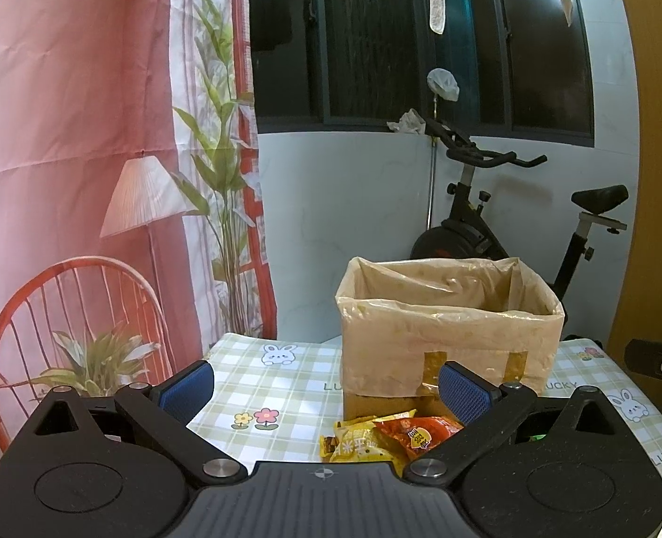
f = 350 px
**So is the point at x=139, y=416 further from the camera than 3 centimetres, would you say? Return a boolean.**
True

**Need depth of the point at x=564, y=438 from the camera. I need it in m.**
0.060 metres

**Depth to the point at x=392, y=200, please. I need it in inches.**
68.3 inches

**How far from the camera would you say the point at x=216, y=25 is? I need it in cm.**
68.4 centimetres

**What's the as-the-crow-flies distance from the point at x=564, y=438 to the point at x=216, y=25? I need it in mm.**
955 millimetres

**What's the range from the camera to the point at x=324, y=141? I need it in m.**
1.437 metres

